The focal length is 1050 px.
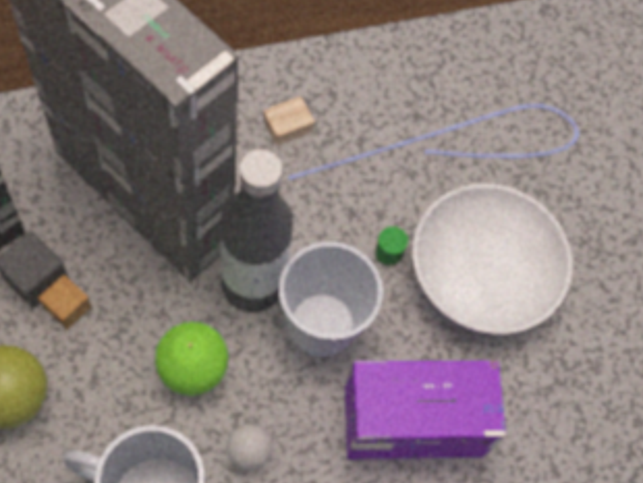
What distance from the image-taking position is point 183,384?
89.4 centimetres

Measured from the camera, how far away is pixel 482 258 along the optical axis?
101.1 cm

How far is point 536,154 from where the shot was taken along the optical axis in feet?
3.491

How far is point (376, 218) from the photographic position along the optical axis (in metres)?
1.023

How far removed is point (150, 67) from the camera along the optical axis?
2.292ft

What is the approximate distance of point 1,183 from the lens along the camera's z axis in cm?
88.6

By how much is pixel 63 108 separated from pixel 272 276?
0.227 meters

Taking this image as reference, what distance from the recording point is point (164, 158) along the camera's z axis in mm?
782

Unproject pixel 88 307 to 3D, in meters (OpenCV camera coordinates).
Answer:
(-0.211, 0.060, 0.953)

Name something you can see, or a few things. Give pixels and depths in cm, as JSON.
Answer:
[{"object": "block", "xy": [289, 121], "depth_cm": 103.3}, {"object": "ball", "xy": [249, 446], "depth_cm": 88.3}, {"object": "cup", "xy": [328, 297], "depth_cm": 98.1}]

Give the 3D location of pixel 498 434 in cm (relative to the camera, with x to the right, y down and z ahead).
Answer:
(14.6, 15.9, 85.9)

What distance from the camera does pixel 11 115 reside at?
1.034 m

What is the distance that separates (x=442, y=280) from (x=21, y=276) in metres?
0.385

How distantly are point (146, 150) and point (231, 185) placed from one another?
97mm
